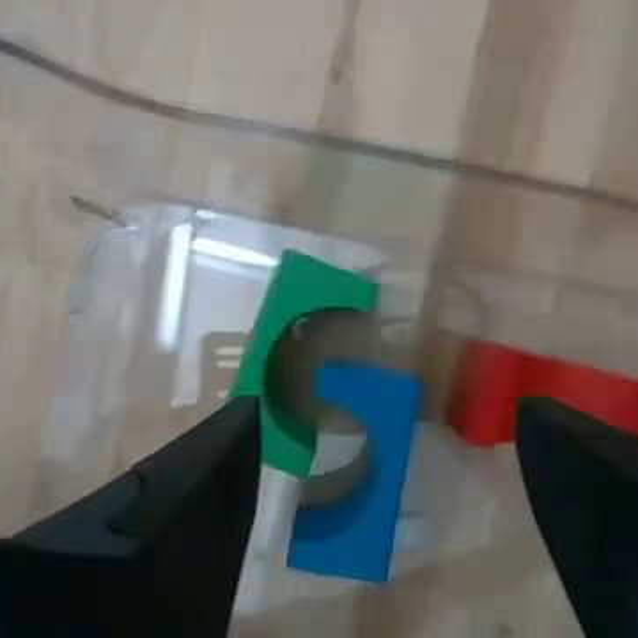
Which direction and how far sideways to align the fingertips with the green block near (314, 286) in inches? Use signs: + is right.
-0.6
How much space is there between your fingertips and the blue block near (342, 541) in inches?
3.0
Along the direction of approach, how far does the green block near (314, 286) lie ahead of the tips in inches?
2.4
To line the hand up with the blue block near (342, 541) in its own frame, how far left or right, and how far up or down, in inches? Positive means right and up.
-0.2, -2.5
